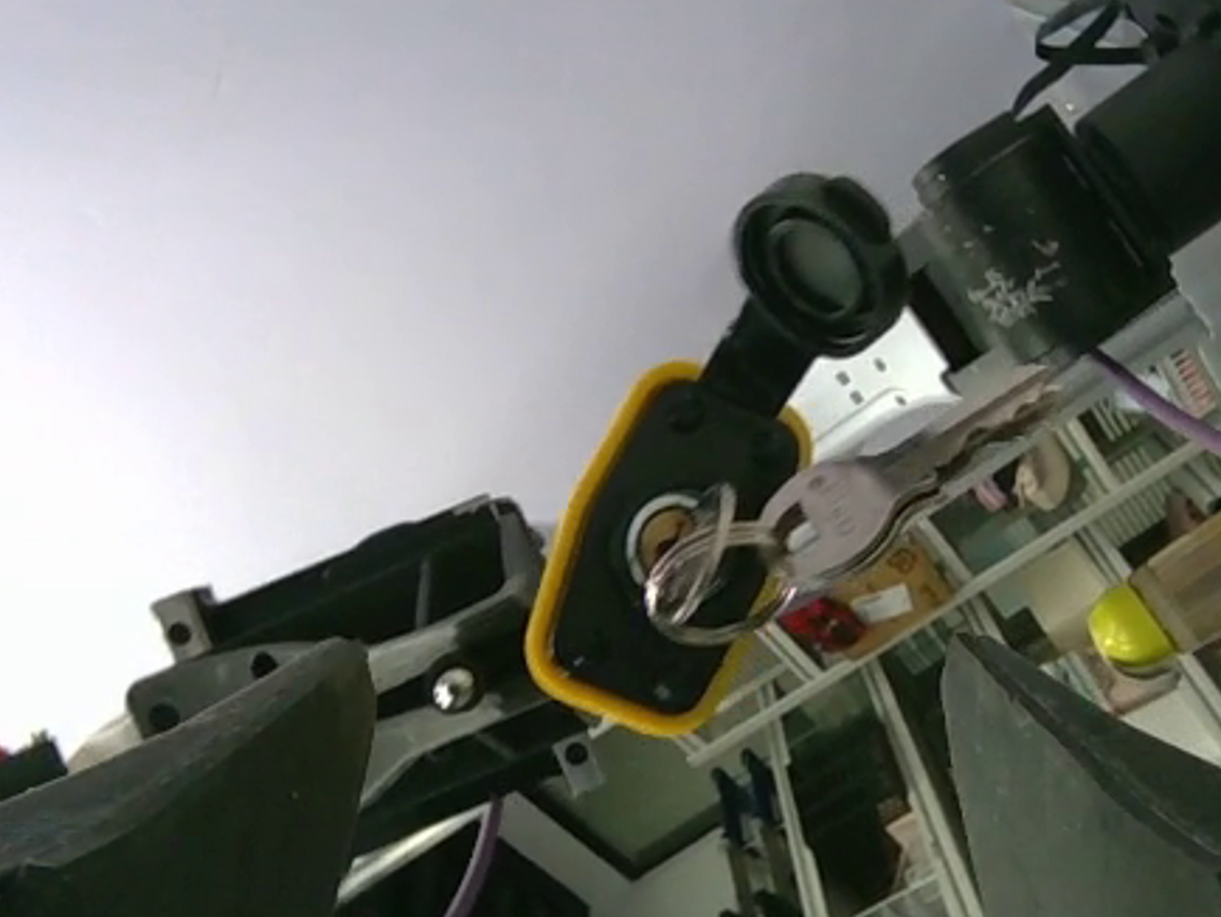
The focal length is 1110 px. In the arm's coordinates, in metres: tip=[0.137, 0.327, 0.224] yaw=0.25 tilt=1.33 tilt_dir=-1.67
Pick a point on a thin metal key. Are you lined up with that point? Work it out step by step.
Thin metal key: pixel (839, 513)
Where the gripper would land, going straight down: (660, 650)
Error right in the picture: about -0.004 m
Error up in the picture: about 0.004 m
Picture right, in the arm's axes = (cos(yaw), sin(yaw)) = (cos(0.25), sin(0.25)) = (0.969, 0.247)
Picture up, in the arm's axes = (-sin(yaw), cos(yaw)) = (-0.247, 0.969)
Move = error right * picture right + error up * picture up = -0.004 * (0.969, 0.247) + 0.004 * (-0.247, 0.969) = (-0.005, 0.003) m
New position = tip + move = (0.137, 0.327) + (-0.005, 0.003) = (0.132, 0.330) m
Length of the move = sqrt((-0.005)^2 + 0.003^2) = 0.006 m
Lined up (within 0.02 m)? 0.006 < 0.02, so yes
